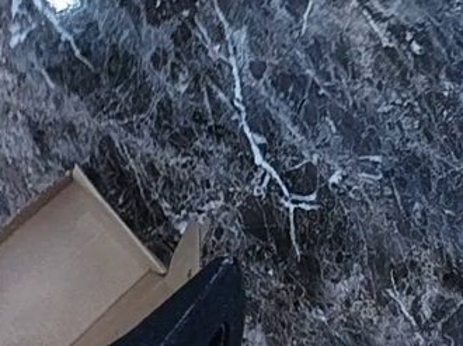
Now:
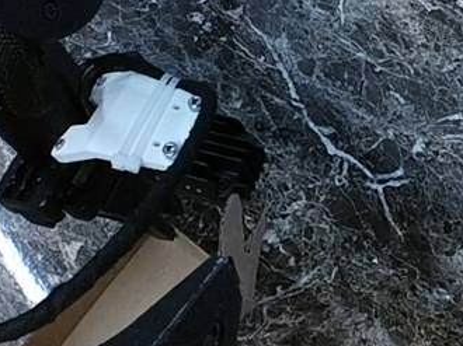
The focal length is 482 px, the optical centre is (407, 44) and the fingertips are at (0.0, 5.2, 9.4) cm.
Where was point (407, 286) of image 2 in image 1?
[292, 301]
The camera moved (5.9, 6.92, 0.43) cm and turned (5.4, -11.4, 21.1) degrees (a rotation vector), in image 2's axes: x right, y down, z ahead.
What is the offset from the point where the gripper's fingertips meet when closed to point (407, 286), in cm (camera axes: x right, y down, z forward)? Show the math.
Same point in image 1: (292, 301)
Lens distortion: significant, but it mostly cancels in the depth
Corrected for the turn = (292, 301) rotated by (-5.4, 11.4, -21.1) degrees = (497, 368)
Shift in x = 497 − 407 = 90 px
Pixels from centre = 497 − 407 = 90 px
Depth = (focal length × move right − pixels from centre × move ahead) / shift = (482 × 5.9 − 90 × 0.43) / 90 = (2843.8 − 38.7) / 90 = 2805.1 / 90 = 31.2 cm
Right of the camera ≈ 0.0 cm
Down from the camera ≈ 17.2 cm
Offset = (right, down, depth) − fingertips = (0.0, 17.2, 31.2) − (0.0, 5.2, 9.4) = (0.0, 12.0, 21.8) cm
Between the fingers? no
